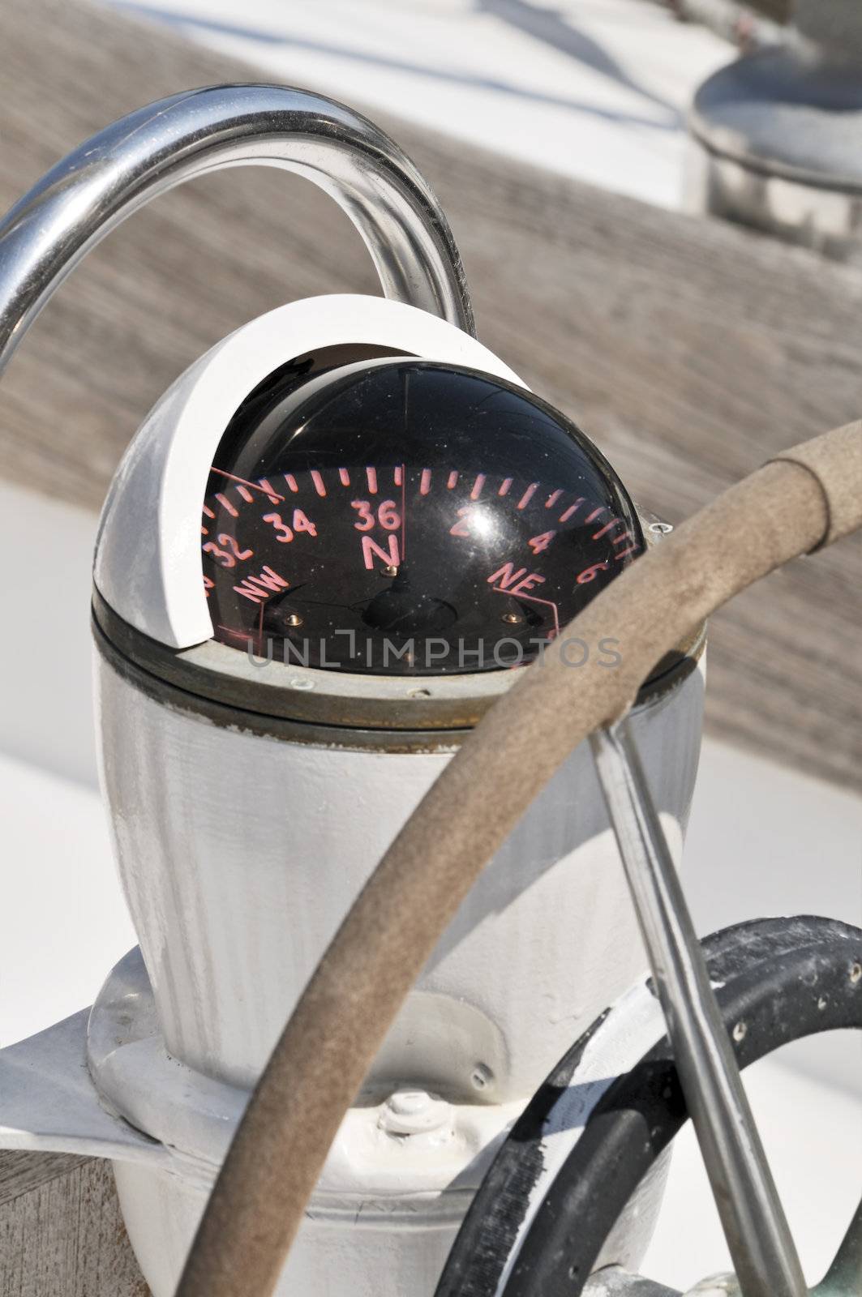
The depth of the white binnacle housing at (195, 441) is 0.773 meters.
